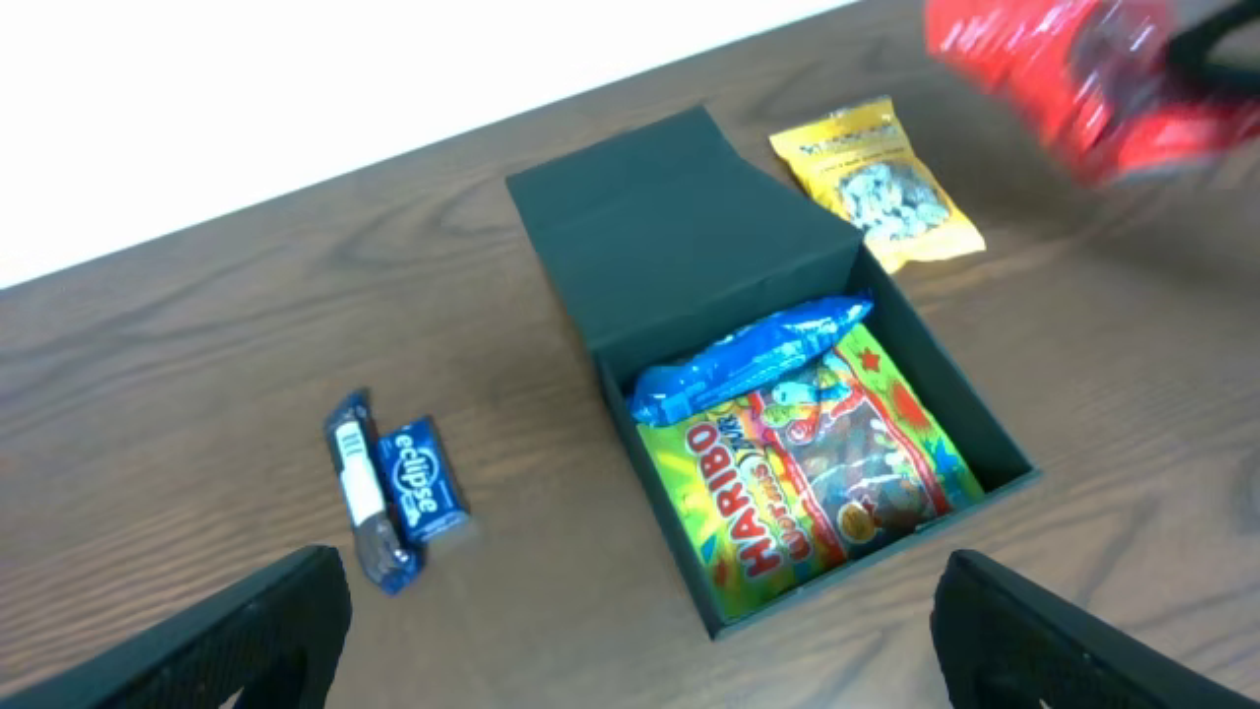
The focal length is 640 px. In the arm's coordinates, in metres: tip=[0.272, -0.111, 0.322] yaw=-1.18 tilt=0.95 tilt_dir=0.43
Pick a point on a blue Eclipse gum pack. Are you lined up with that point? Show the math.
Blue Eclipse gum pack: pixel (414, 459)
Going straight down, the gripper lands at: (660, 672)
Error right in the image: about -0.168 m
Error up in the image: about 0.129 m
Image right, in the arm's axes = (cos(yaw), sin(yaw)) = (cos(-1.18), sin(-1.18)) = (0.381, -0.925)
Image up, in the arm's axes = (-sin(yaw), cos(yaw)) = (0.925, 0.381)
Move = error right * image right + error up * image up = -0.168 * (0.381, -0.925) + 0.129 * (0.925, 0.381) = (0.055, 0.205) m
Target = tip + move = (0.272, -0.111) + (0.055, 0.205) = (0.327, 0.094) m
Length of the move = sqrt(0.055^2 + 0.205^2) = 0.212 m
Lined up (within 0.02 m)? 0.212 >= 0.02, so no
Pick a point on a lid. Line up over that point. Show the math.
Lid: pixel (666, 227)
Going straight down, the gripper lands at: (660, 672)
Error right in the image: about 0.008 m
Error up in the image: about 0.315 m
Image right, in the arm's axes = (cos(yaw), sin(yaw)) = (cos(-1.18), sin(-1.18)) = (0.381, -0.925)
Image up, in the arm's axes = (-sin(yaw), cos(yaw)) = (0.925, 0.381)
Move = error right * image right + error up * image up = 0.008 * (0.381, -0.925) + 0.315 * (0.925, 0.381) = (0.294, 0.113) m
Target = tip + move = (0.272, -0.111) + (0.294, 0.113) = (0.566, 0.002) m
Length of the move = sqrt(0.294^2 + 0.113^2) = 0.315 m
Lined up already (within 0.02 m)? 0.315 >= 0.02, so no
